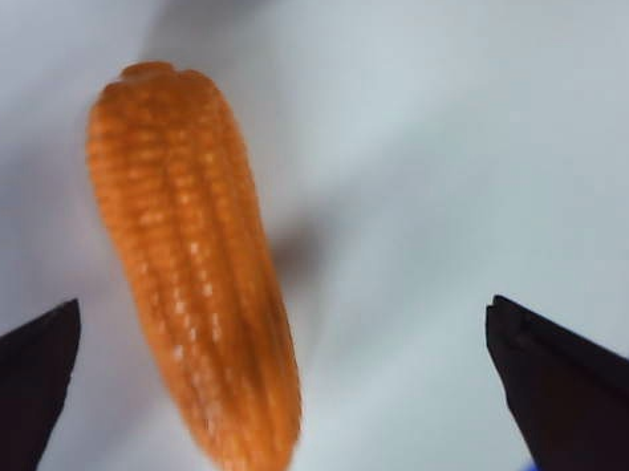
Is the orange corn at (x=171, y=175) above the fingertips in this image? yes
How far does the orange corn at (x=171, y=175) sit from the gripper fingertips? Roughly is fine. 6cm
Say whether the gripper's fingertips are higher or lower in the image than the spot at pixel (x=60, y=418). higher
